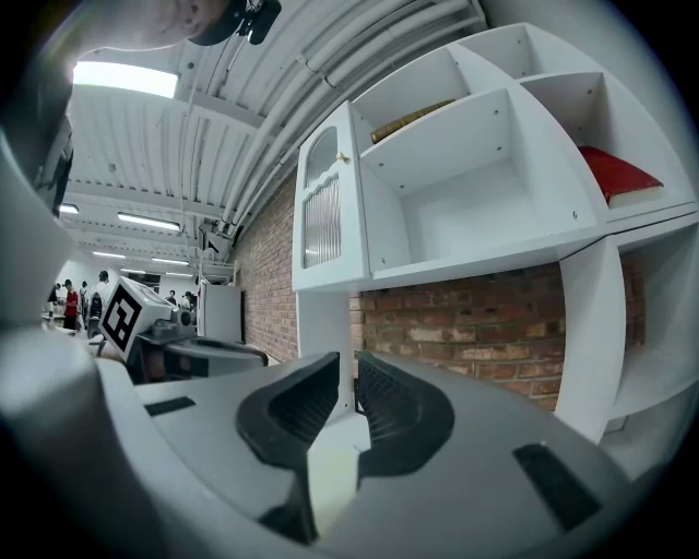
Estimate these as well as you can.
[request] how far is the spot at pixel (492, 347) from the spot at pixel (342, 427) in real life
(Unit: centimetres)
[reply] 56.9 cm
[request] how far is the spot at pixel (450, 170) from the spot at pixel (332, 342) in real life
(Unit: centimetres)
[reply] 69.1 cm
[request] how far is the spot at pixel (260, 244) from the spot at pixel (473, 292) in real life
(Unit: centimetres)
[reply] 205.7 cm
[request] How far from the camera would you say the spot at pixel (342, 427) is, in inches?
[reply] 18.7 in
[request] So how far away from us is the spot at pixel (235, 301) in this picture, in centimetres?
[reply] 206.4 cm
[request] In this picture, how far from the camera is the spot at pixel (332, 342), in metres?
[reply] 0.578 m
